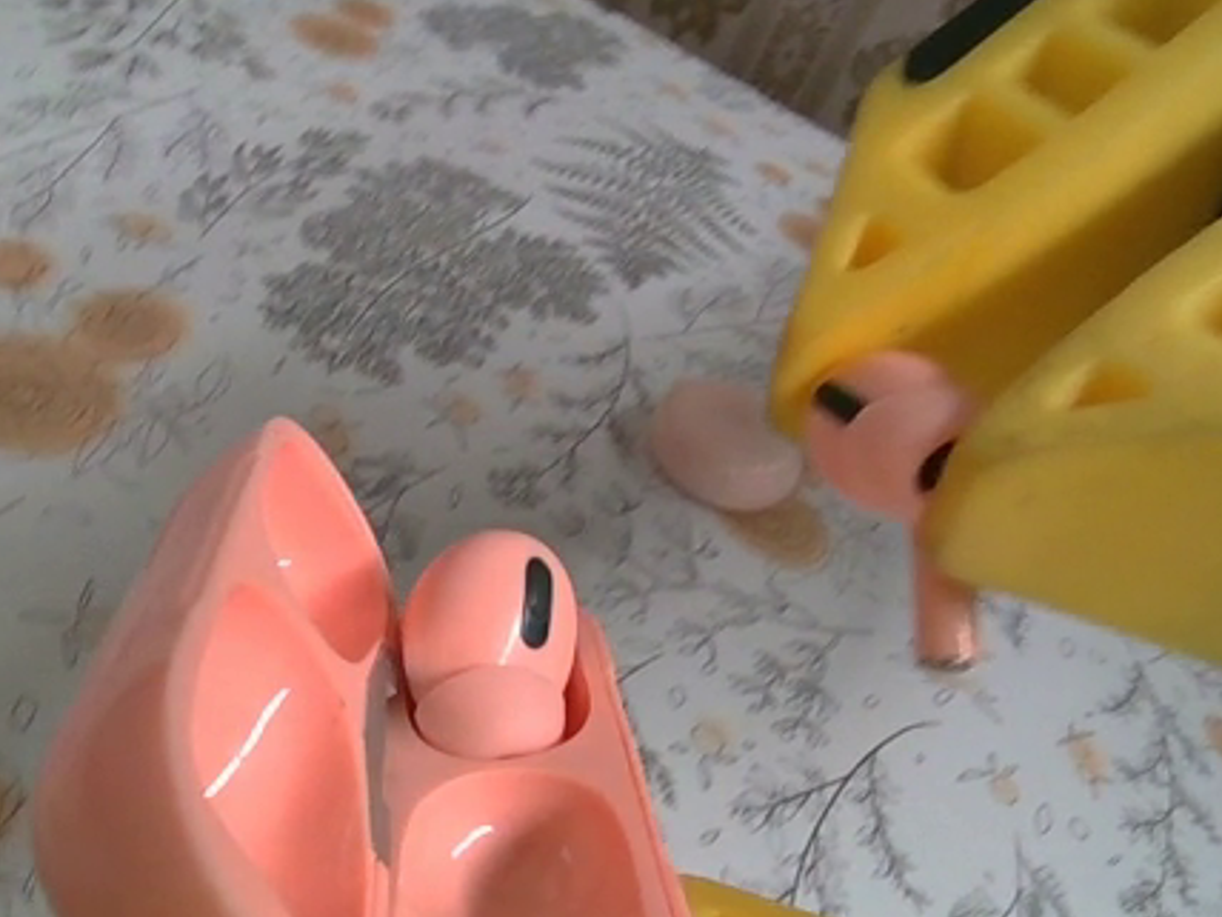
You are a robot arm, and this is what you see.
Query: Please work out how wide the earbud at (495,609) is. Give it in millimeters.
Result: 14mm
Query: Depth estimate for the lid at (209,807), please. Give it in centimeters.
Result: 5.3cm
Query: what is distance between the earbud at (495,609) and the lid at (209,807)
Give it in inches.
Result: 1.5in
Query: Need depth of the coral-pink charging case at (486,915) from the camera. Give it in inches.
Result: 2.9in
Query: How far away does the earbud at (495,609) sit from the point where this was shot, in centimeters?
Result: 8.8cm
